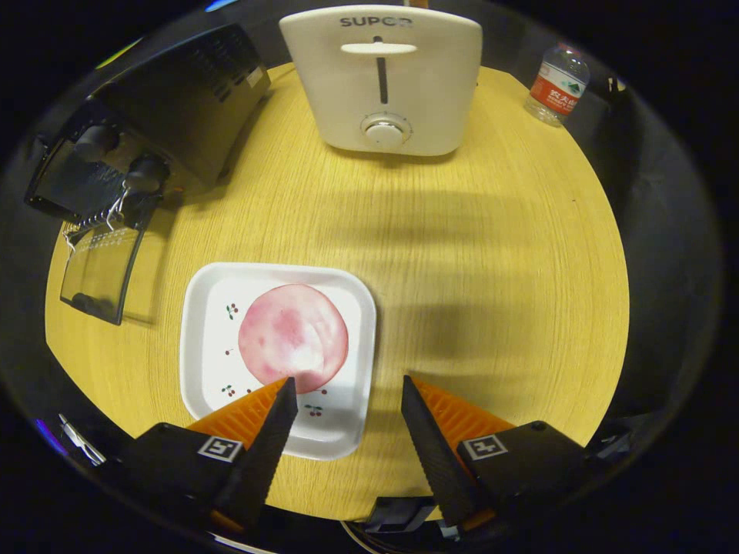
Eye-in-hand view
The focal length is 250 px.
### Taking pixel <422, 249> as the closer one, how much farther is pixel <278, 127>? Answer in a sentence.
That's about 6.3 centimetres.

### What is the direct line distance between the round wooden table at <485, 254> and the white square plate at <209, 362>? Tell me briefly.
approx 23.3 centimetres

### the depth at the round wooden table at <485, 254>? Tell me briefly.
16.6 centimetres, roughly.

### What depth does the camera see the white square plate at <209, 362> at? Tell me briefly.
15.7 centimetres.

